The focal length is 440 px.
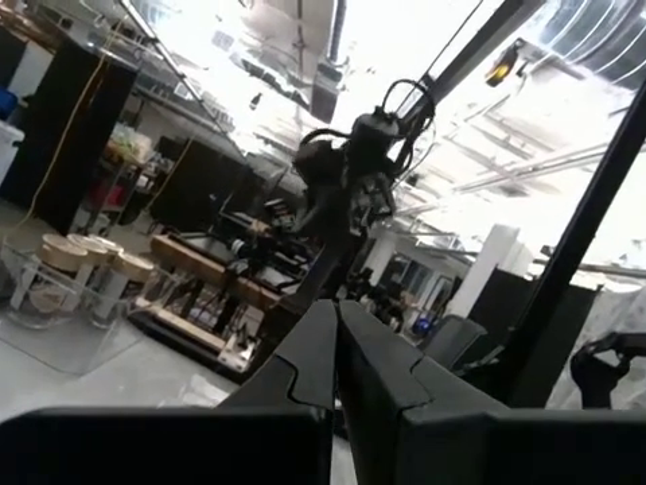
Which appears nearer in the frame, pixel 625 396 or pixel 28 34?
pixel 625 396

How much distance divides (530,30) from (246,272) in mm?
2007

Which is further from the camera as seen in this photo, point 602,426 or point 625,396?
point 625,396

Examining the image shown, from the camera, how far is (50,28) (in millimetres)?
4184

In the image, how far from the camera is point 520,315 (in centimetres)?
74.3

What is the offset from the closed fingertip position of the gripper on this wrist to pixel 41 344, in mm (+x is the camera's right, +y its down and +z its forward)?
(-349, 104, 400)

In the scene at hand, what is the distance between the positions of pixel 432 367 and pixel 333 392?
0.058 feet

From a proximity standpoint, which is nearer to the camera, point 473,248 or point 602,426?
point 602,426

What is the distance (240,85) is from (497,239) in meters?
3.245

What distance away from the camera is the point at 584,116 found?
356.3 centimetres

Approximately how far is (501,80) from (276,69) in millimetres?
2514

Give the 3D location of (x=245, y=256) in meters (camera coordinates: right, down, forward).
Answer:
(-0.315, 0.057, 1.752)

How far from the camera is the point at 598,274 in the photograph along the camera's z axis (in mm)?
4689

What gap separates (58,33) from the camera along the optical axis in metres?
4.227

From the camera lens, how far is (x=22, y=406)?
0.397 metres

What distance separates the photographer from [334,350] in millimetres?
78

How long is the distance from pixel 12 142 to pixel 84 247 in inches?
76.48

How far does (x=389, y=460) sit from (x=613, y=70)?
2.939 meters

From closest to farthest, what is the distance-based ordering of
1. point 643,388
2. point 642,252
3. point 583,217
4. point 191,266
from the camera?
point 583,217 < point 191,266 < point 643,388 < point 642,252

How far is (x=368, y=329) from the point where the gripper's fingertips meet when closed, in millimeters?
24

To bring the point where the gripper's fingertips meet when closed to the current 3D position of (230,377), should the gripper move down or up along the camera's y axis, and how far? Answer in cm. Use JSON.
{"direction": "down", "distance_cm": 20.4}

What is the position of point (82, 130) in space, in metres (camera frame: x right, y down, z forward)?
(-2.085, -0.975, 3.659)

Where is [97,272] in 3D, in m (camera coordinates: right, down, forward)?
(-0.328, 0.044, 0.614)

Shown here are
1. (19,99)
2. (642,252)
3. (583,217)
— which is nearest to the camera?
(583,217)

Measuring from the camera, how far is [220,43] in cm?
479.7

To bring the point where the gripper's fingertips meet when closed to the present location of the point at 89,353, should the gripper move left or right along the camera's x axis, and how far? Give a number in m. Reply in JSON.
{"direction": "left", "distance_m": 0.308}

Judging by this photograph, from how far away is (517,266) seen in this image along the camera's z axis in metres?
4.545
